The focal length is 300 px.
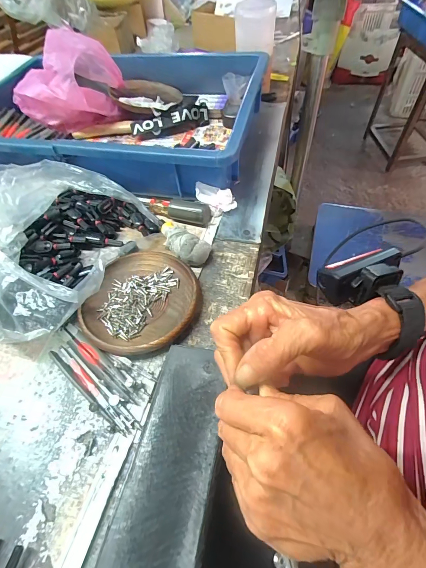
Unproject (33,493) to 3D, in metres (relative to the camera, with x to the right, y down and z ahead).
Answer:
(-0.131, 0.153, 0.222)

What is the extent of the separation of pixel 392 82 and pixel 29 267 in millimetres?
2208

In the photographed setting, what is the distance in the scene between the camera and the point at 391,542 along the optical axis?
13.6 centimetres

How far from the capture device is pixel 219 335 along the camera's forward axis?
0.212m

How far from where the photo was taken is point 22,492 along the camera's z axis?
0.729ft

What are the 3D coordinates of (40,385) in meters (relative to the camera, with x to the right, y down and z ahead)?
(-0.154, 0.091, 0.272)

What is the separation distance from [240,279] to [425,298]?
0.162 meters

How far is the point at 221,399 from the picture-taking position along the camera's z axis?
0.569 ft

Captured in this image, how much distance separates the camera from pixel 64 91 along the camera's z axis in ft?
1.388

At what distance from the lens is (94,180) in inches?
14.47

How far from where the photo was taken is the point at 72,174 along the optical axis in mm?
363

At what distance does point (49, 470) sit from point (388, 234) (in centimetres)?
109.9

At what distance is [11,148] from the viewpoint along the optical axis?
376 millimetres

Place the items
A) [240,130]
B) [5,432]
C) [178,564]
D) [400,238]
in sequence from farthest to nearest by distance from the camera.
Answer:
[400,238]
[240,130]
[5,432]
[178,564]

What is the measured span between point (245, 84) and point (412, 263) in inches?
30.86

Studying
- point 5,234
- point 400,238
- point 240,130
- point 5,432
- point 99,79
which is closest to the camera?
point 5,432

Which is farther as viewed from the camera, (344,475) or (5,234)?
(5,234)

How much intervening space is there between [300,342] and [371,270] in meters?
0.110

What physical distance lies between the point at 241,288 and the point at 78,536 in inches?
9.14

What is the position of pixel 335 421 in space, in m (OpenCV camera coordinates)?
(0.064, 0.072, 0.159)

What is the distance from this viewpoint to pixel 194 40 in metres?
0.700

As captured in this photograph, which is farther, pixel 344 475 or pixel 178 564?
pixel 178 564

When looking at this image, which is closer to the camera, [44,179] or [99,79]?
[44,179]
